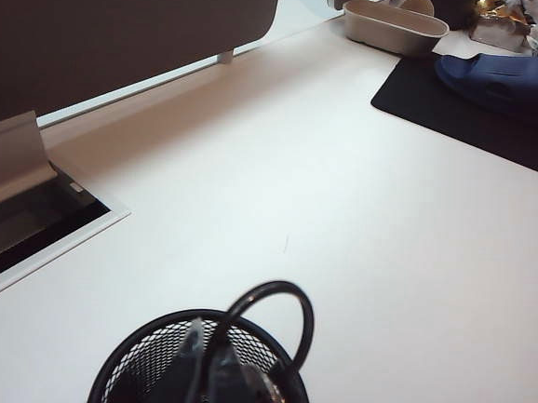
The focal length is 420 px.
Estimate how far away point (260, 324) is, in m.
0.31
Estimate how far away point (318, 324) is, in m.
0.32
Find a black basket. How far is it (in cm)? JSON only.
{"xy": [145, 354], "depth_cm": 19.7}
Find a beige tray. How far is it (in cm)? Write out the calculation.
Location: (380, 25)
Opposite edges: (345, 16), (438, 41)
Span in the image = sqrt((438 - 345)**2 + (41 - 16)**2) = 96 px
Actual span ~ 16.7 cm
Distance from the camera = focal length * actual span / span in the image = 420 * 16.7 / 96 = 73.1 cm
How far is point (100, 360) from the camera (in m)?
0.28
